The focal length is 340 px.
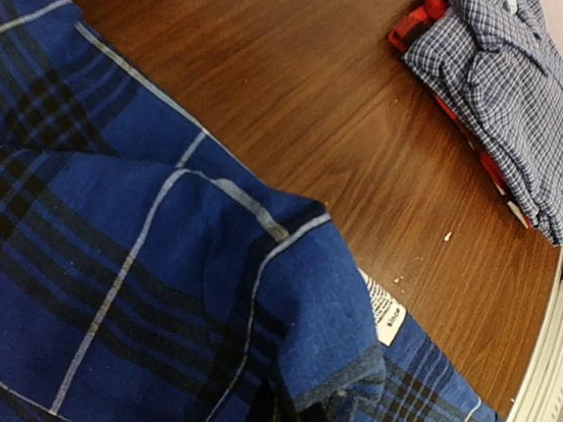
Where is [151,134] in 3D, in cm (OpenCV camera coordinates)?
(-6.2, -3.7, 15.2)

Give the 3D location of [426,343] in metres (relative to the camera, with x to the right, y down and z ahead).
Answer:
(0.088, 0.081, 0.186)

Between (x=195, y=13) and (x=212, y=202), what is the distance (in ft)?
0.427

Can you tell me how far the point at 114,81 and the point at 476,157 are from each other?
280 millimetres

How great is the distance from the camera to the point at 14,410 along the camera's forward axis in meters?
0.100

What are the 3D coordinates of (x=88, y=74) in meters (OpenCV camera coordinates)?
(-0.094, -0.066, 0.141)

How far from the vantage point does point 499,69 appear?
222mm

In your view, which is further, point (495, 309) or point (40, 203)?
point (495, 309)

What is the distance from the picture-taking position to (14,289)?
0.339 feet

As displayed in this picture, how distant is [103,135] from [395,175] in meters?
0.176

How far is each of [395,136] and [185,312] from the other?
178mm

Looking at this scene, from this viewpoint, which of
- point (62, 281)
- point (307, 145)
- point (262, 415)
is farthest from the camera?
point (307, 145)

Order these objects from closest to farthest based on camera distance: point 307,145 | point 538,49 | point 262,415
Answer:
point 262,415 → point 307,145 → point 538,49

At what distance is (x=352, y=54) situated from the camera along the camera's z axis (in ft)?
0.746

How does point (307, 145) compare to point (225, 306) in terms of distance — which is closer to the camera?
point (225, 306)

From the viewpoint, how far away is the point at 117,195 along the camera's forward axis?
0.127 metres

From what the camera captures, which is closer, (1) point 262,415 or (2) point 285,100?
(1) point 262,415

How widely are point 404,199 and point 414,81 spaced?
0.346ft

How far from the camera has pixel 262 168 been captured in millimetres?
181

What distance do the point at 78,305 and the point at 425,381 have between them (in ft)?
0.638

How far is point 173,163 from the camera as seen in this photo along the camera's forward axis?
15.3cm

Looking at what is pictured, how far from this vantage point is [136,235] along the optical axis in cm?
12.8

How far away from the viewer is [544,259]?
0.956ft
